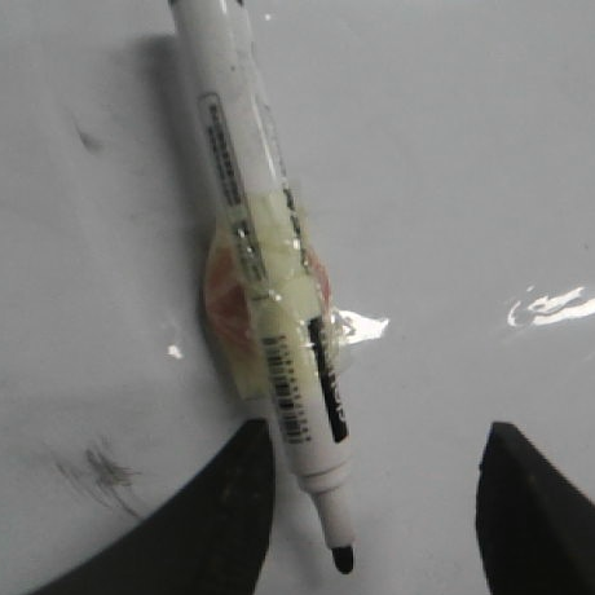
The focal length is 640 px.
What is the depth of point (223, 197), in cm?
13.7
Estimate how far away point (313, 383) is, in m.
0.144
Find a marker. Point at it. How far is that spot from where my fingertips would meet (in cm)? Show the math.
Where the fingertips would meet: at (380, 465), depth ≈ 11.6 cm
Marker: at (291, 322), depth ≈ 14.1 cm
Ahead = object depth - fingertip depth = 14.1 - 11.6 = 2.5 cm
Right of the fingertips ≈ -2.0 cm
Down from the fingertips ≈ -2.5 cm
Total distance = √(ahead² + right² + down²) = √(2.5² + (-2.0)² + (-2.5)²) = 4.1 cm
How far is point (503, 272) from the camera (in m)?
0.188
